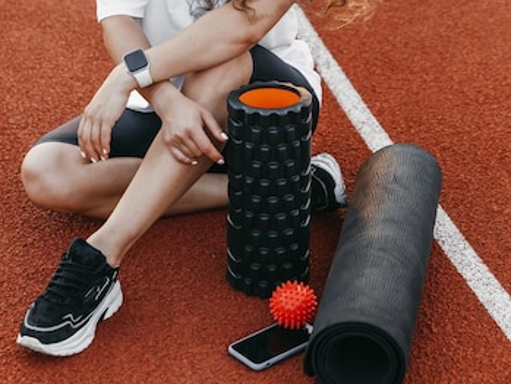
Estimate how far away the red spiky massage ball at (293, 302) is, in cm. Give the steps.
Edges: (269, 304), (317, 304)
True size across the view ≈ 15.3 cm
Size in the image = 317 − 269 = 48 px
Focal length ≈ 1230 px
Depth = focal length × true size / size in the image = 1230 × 15.3 / 48 = 392.1 cm
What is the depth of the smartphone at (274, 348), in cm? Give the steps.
Edges: (237, 361), (311, 327)
True size across the view ≈ 25.3 cm
Size in the image = √((311 − 237)² + (361 − 327)²) = 81 px
Depth = focal length × true size / size in the image = 1230 × 25.3 / 81 = 384.2 cm
